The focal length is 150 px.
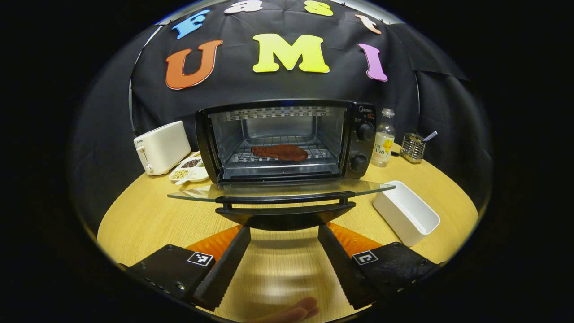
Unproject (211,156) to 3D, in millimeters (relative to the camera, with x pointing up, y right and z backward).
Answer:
(18, -142, -254)

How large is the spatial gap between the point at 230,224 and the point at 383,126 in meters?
0.43

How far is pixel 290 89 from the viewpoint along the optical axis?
1.691 ft

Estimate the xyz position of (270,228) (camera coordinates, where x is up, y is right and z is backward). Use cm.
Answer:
(-6.3, -1.3, -11.4)

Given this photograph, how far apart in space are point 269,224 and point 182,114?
2.190ft

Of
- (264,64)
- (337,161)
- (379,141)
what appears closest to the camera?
(337,161)

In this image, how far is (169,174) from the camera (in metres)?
0.35

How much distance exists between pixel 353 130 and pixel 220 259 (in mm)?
266

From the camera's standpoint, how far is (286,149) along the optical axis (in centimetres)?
31.3

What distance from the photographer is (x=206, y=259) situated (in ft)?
0.20

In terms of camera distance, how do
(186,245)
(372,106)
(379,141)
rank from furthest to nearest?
(379,141) → (372,106) → (186,245)

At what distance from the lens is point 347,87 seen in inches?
20.57

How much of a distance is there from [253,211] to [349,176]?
237 millimetres

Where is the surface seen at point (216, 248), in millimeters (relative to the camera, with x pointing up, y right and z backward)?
(-74, -53, -83)

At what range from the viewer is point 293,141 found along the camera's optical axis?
455 millimetres

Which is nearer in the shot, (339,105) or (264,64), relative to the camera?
(339,105)

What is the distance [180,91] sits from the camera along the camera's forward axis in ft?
1.43

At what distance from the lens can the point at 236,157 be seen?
12.80 inches

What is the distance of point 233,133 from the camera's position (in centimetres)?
35.2

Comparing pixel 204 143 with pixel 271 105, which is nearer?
pixel 271 105

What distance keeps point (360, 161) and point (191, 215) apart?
0.35 m

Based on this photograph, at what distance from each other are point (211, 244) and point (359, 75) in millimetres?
808

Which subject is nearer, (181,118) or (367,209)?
(367,209)
